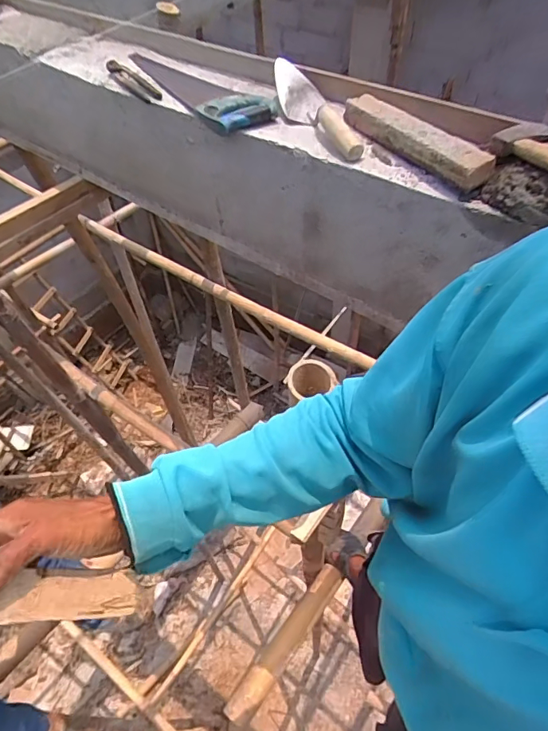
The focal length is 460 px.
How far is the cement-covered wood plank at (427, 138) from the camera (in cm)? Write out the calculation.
Opposite edges: (346, 103), (488, 179)
Actual size ≈ 27.8 cm
Apparent size = sqrt((488 - 346)^2 + (179 - 103)^2) = 161 px
Depth = focal length * actual size / apparent size = 460 * 27.8 / 161 = 79.4 cm
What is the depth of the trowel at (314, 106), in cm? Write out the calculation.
Opposite edges: (274, 63), (359, 160)
Actual size ≈ 24.2 cm
Apparent size = sqrt((359 - 274)^2 + (160 - 63)^2) = 129 px
Depth = focal length * actual size / apparent size = 460 * 24.2 / 129 = 86.3 cm
